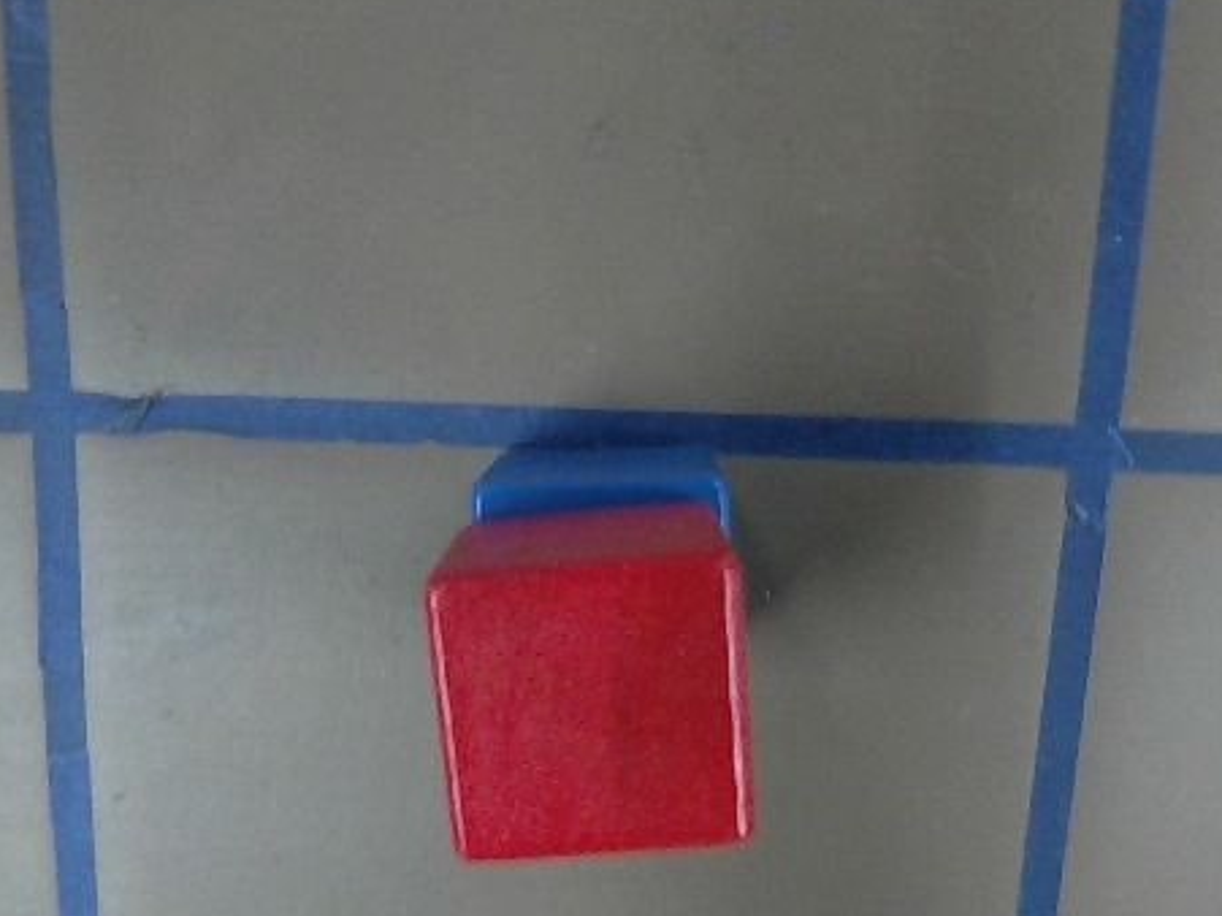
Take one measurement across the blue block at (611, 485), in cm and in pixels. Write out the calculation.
Actual span ≈ 4.8 cm
Endpoints: (481, 479), (727, 492)
Apparent span = √((727 - 481)² + (492 - 479)²) = 246 px
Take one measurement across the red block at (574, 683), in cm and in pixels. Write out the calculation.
Actual span ≈ 4.9 cm
Endpoints: (438, 694), (746, 670)
Apparent span = √((746 - 438)² + (694 - 670)²) = 309 px
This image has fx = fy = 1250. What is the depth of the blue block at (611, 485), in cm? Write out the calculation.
Distance from the camera = focal length · actual span / apparent span = 1250 · 4.8 / 246 = 24.4 cm
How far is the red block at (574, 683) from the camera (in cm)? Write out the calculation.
Distance from the camera = focal length · actual span / apparent span = 1250 · 4.9 / 309 = 19.8 cm
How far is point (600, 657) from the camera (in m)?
0.20
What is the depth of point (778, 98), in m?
0.27
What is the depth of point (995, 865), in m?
0.30
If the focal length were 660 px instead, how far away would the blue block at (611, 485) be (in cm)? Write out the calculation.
Distance from the camera = focal length · actual span / apparent span = 660 · 4.8 / 246 = 12.9 cm
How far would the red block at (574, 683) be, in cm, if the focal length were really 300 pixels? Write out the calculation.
Distance from the camera = focal length · actual span / apparent span = 300 · 4.9 / 309 = 4.8 cm
